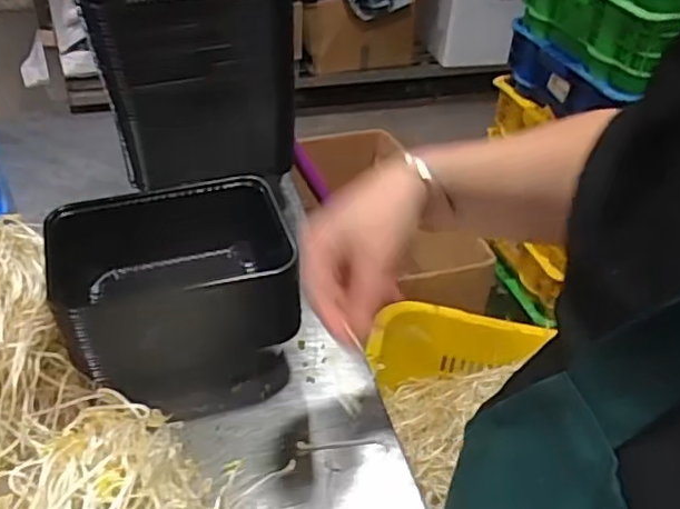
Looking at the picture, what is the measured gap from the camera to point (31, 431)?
0.503 m

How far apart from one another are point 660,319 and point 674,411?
0.032 meters

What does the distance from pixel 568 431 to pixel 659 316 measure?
2.20 inches

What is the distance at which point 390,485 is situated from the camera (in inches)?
19.90

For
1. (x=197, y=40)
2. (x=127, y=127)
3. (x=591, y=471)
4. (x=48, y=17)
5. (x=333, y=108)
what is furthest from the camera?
(x=333, y=108)

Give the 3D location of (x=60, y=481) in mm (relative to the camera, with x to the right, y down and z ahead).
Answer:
(-176, 143, 406)

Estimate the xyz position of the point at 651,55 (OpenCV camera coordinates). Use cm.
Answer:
(46.8, -30.1, 102.3)

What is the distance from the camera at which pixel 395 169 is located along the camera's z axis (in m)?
0.420

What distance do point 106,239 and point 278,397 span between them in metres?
0.196

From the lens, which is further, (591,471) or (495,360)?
(495,360)

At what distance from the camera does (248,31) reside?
580 mm

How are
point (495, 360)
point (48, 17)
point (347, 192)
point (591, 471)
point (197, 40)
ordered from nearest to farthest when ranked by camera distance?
point (591, 471), point (347, 192), point (197, 40), point (495, 360), point (48, 17)

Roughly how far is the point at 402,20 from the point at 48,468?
2.467 m

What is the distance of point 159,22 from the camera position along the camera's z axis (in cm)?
55.3

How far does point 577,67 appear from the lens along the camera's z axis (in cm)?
115.5

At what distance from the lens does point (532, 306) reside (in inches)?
56.14

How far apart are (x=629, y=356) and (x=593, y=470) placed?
4.2cm

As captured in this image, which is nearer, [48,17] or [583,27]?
[583,27]

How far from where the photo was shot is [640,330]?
227 mm

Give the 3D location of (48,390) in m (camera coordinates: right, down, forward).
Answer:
(-0.238, 0.111, 0.527)

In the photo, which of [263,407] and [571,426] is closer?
[571,426]

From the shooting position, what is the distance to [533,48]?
1.283 metres

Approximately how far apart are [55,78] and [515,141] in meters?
2.587
